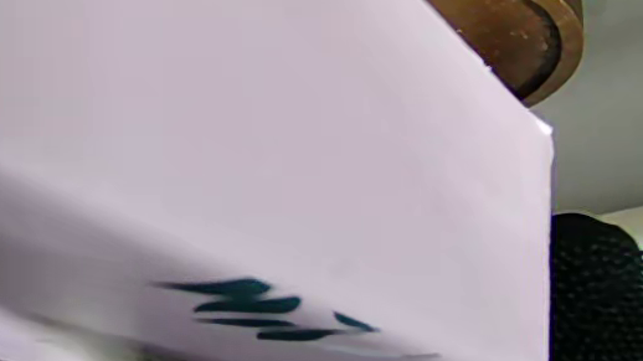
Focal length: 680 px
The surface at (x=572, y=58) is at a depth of 10 in.
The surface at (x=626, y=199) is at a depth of 17 in.
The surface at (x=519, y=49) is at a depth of 10 in.
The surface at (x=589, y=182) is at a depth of 16 in.
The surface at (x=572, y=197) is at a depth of 17 in.
